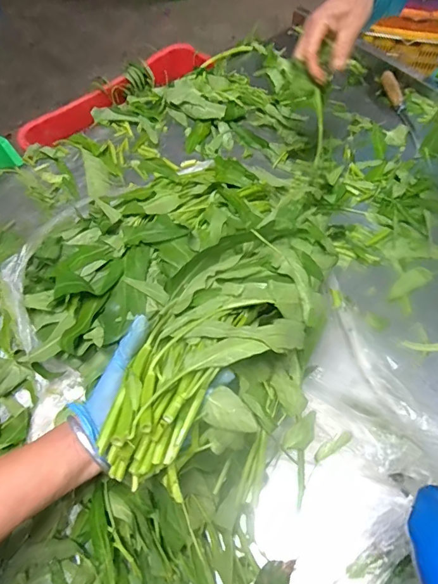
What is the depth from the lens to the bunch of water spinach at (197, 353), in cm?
43.7
